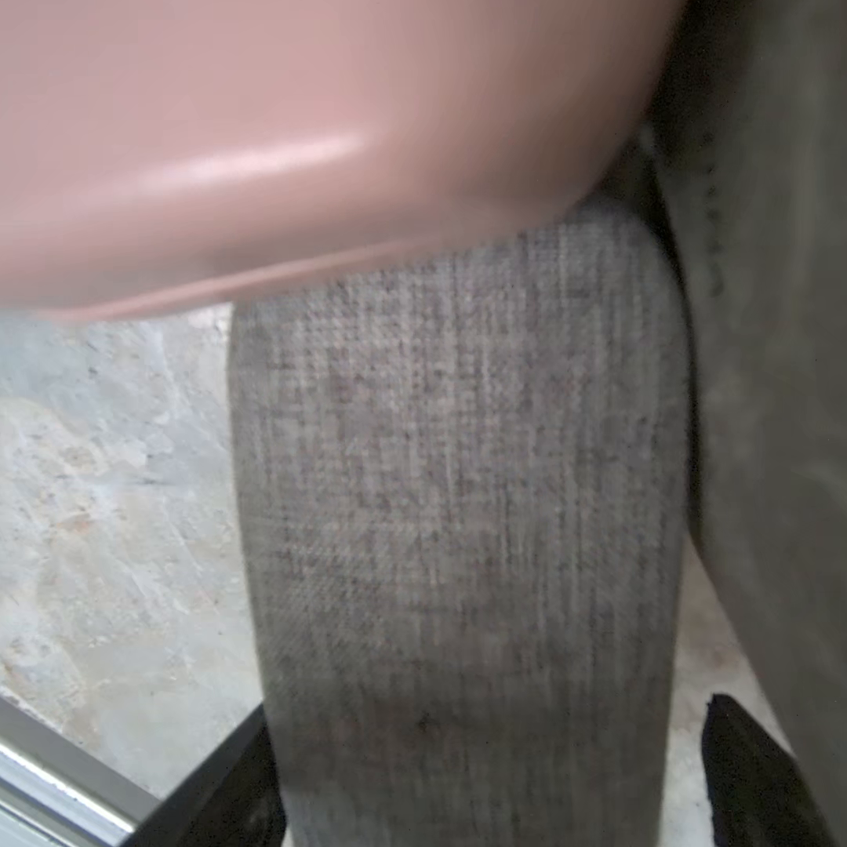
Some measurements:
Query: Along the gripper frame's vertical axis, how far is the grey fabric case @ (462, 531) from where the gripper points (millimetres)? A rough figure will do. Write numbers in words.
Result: Up: forty-seven millimetres.
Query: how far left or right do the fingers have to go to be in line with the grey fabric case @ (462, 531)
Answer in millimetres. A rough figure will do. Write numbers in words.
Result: Left: four millimetres.
